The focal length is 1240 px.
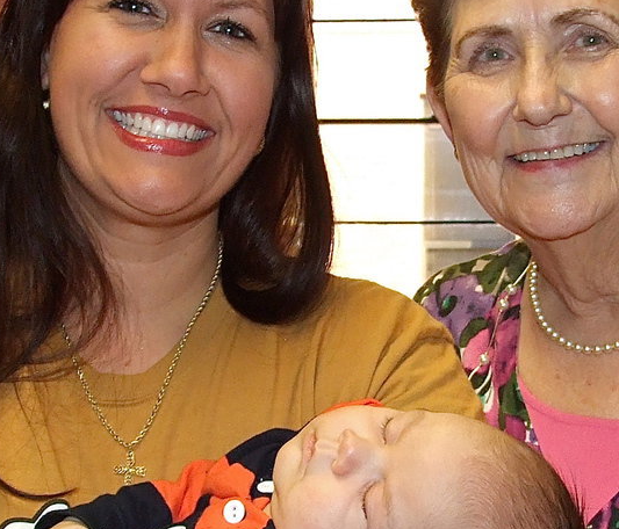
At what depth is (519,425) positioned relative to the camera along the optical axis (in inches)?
72.6

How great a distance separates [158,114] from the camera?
62.9 inches

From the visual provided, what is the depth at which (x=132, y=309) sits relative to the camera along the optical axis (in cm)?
171

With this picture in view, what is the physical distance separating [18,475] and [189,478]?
0.21 metres

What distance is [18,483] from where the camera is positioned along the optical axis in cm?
151

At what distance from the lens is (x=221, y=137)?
1.64 m

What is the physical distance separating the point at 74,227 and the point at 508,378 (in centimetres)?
70

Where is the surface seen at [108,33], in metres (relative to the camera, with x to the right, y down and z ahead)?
(-0.25, -0.29, 1.60)

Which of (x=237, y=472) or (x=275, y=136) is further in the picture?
(x=275, y=136)

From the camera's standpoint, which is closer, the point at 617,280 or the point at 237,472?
the point at 237,472

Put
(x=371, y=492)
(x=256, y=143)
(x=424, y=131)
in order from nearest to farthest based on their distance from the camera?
(x=371, y=492) → (x=256, y=143) → (x=424, y=131)

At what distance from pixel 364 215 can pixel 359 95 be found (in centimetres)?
77

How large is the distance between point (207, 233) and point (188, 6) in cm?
33

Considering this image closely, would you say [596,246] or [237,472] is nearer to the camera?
[237,472]

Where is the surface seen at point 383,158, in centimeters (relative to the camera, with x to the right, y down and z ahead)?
(48, -68, 813)

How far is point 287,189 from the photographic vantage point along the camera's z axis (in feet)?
6.00

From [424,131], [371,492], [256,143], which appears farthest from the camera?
[424,131]

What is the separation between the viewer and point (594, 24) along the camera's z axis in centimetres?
175

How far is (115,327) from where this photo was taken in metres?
1.69

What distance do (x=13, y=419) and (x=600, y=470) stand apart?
2.67 feet

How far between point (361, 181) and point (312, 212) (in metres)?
6.34

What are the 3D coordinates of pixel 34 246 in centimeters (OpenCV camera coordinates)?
(-36, -2, 168)

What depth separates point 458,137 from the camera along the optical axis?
6.24 feet
